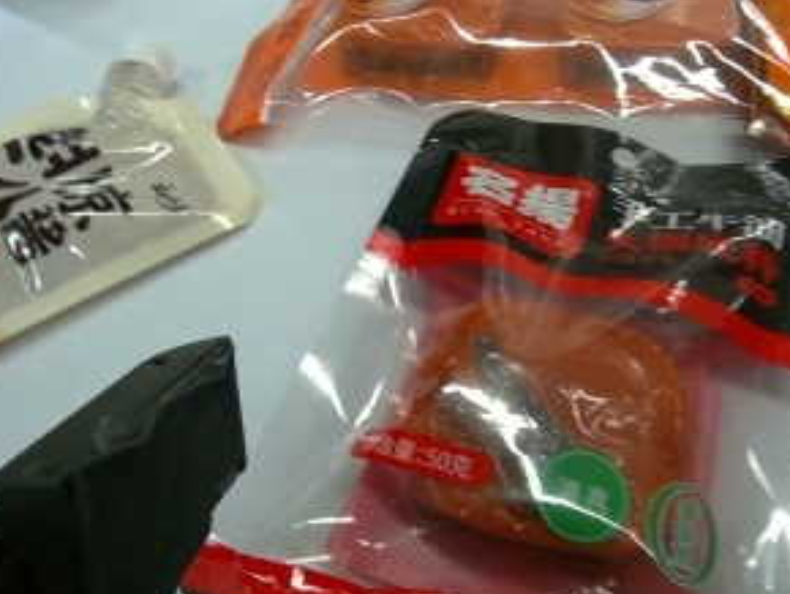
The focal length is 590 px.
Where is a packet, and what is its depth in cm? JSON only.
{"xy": [502, 401], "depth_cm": 12.1}
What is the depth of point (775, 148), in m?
0.182
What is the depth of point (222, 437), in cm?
8.4
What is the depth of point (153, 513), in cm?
6.8
